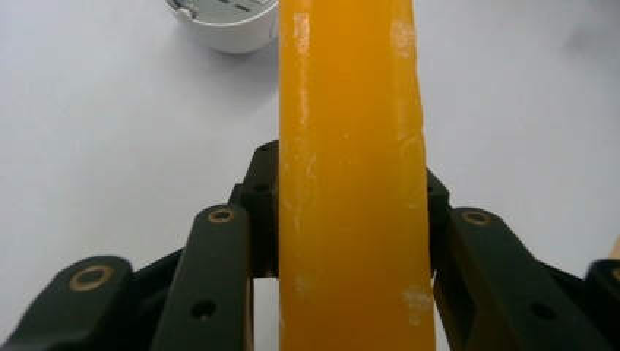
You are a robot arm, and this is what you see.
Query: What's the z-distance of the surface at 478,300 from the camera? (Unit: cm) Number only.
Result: 6.0
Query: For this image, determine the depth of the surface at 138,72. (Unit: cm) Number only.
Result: 22.1
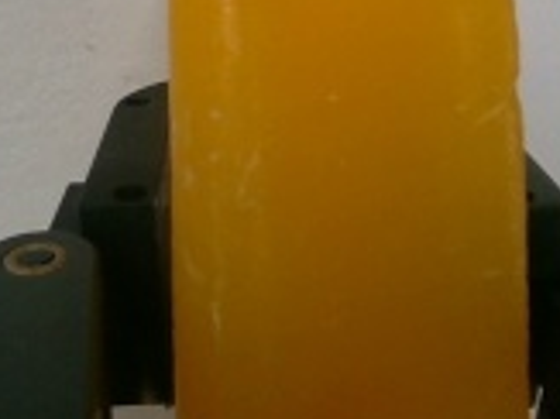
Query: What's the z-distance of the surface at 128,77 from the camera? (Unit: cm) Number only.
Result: 12.5
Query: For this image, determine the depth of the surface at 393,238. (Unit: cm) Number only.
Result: 7.1
